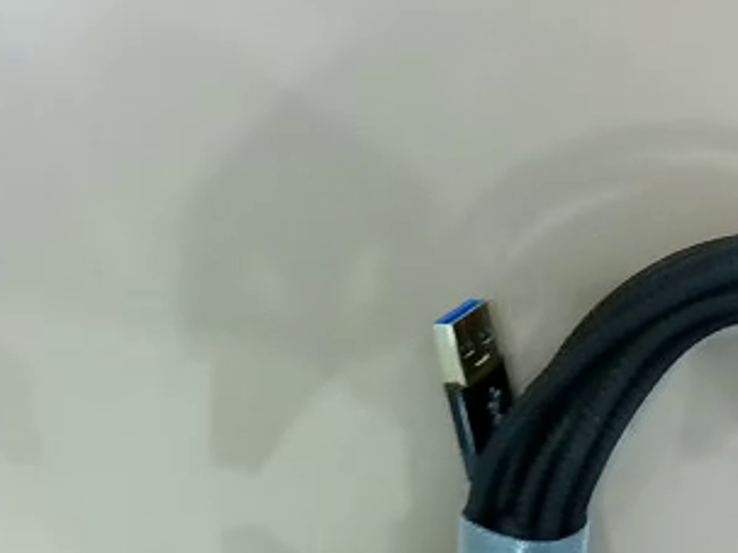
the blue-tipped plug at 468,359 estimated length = 2.5 cm
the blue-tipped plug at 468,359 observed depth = 15.9 cm
